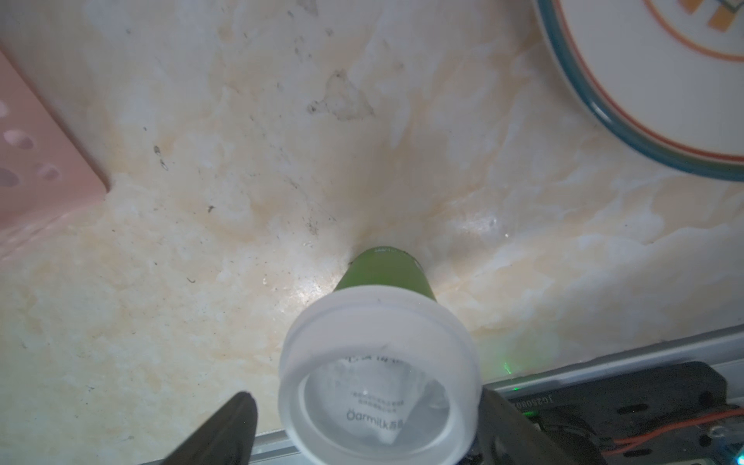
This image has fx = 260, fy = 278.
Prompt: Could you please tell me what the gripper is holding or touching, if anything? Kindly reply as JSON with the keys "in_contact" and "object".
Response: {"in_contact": true, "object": "white and green cup-like object"}

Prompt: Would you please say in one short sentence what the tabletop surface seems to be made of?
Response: It seems to be made of marble or a marble-patterned material.

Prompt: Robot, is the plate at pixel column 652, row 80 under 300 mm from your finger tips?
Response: yes

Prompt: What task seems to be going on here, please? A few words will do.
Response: Picking up or placing an object

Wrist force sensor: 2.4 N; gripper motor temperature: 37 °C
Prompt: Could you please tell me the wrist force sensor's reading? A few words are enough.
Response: 2.4 N

